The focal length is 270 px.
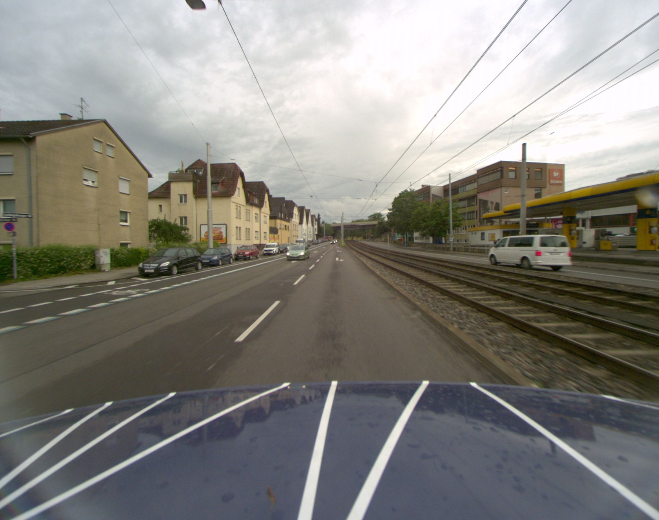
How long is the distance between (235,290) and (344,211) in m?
67.5

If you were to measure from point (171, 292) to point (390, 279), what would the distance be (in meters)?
8.59

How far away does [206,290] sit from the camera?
10.4m

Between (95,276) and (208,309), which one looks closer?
(208,309)

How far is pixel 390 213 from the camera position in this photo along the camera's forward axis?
248 ft

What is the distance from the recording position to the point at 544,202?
26032mm

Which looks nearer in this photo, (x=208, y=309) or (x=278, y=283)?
(x=208, y=309)

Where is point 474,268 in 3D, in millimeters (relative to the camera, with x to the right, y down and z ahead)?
(8460, 492, 15555)

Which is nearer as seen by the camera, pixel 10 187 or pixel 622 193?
pixel 10 187

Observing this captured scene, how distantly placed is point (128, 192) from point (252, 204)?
75.9 feet

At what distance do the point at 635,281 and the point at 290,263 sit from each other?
19693mm

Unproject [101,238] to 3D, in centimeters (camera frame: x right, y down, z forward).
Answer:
(-1736, -169, 2094)

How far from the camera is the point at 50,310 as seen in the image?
7969mm

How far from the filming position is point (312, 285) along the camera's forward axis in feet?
36.1

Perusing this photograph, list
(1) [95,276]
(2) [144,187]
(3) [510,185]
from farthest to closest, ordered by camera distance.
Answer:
(3) [510,185] → (2) [144,187] → (1) [95,276]

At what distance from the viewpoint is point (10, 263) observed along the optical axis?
12.7 m

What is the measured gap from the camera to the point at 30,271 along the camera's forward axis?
1325 cm

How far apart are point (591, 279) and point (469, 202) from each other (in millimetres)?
57912

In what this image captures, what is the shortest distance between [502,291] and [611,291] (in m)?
3.41

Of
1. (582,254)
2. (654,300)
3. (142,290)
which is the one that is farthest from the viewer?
(582,254)

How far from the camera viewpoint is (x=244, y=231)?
1673 inches

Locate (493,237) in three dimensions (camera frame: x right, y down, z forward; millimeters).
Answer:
(25858, -3540, 41918)

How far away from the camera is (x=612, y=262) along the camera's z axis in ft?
58.1
